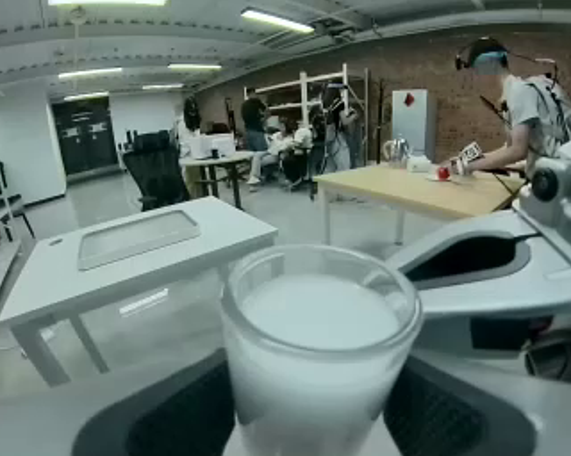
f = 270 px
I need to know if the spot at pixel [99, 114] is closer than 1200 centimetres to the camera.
Yes.
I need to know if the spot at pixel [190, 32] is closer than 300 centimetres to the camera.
No.
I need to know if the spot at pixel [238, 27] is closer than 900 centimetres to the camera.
Yes.
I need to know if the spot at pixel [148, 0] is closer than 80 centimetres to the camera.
No.
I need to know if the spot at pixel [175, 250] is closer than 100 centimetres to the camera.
Yes.
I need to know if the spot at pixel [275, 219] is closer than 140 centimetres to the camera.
No.
